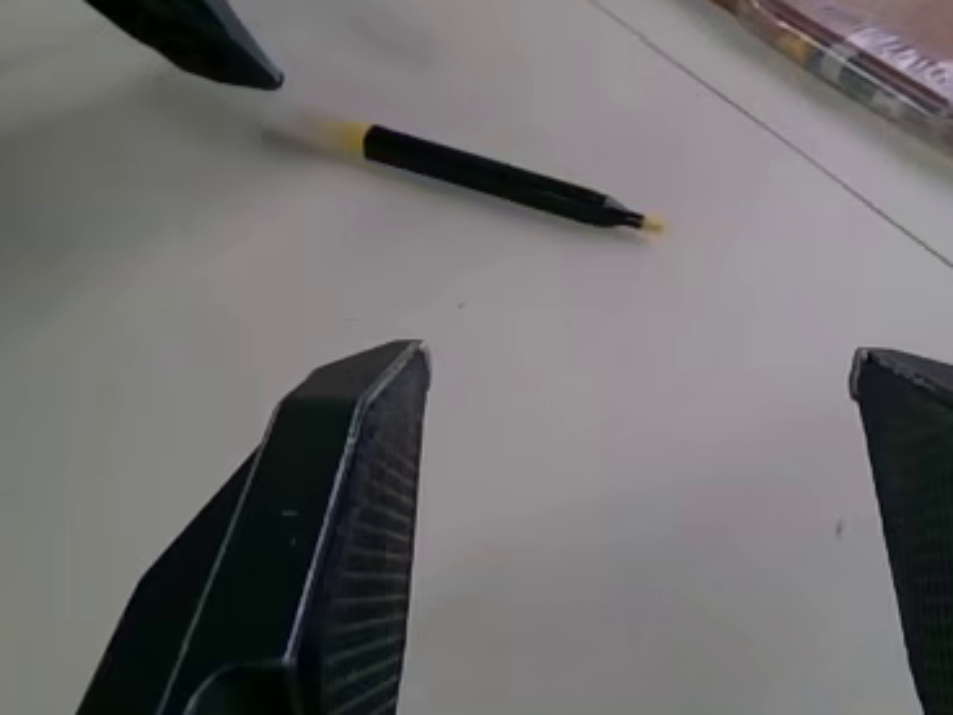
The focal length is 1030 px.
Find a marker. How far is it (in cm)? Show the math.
Pixel: (381, 146)
Endpoints: (289, 119), (662, 227)
Apparent span = √((662 − 289)² + (227 − 119)²) = 388 px
True span ≈ 14.6 cm
Distance from the camera = focal length × true span ÷ apparent span = 1030 × 14.6 ÷ 388 = 38.8 cm
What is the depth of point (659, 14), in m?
0.46
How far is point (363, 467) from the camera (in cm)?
7.5
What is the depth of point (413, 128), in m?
0.39
